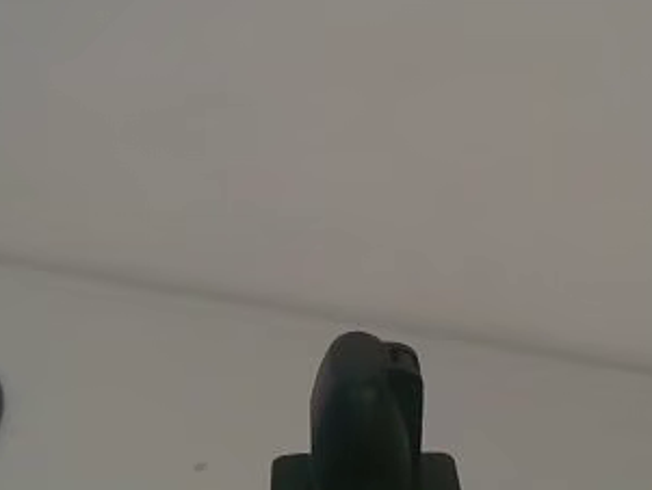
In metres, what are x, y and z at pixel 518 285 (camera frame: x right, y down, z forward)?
(0.113, 0.024, 0.499)

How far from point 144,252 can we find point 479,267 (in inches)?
8.48

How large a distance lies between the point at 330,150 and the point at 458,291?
0.113m

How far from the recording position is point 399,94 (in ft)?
1.556

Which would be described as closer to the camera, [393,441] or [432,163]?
[393,441]

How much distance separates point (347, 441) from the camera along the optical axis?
0.147 metres

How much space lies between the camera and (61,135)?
0.535 metres

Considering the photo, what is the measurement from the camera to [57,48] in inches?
20.14

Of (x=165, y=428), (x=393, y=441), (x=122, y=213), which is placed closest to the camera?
(x=393, y=441)

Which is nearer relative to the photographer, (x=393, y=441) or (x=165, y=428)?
(x=393, y=441)

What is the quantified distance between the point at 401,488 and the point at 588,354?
370mm

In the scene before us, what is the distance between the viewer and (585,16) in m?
0.437

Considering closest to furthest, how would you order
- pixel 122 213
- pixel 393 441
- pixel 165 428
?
pixel 393 441
pixel 165 428
pixel 122 213

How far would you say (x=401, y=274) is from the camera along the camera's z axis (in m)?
0.515

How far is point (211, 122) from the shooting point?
1.665 ft

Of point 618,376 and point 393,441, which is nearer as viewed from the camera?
point 393,441

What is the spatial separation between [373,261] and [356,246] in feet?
0.046

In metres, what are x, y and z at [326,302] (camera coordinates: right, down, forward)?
(0.000, 0.037, 0.536)

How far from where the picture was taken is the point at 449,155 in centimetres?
48.1

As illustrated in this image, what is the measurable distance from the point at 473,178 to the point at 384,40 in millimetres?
91

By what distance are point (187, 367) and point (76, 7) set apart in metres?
0.217

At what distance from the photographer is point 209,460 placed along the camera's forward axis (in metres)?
0.388

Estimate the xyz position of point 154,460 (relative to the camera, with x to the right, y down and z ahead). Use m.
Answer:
(-0.079, 0.100, 0.387)
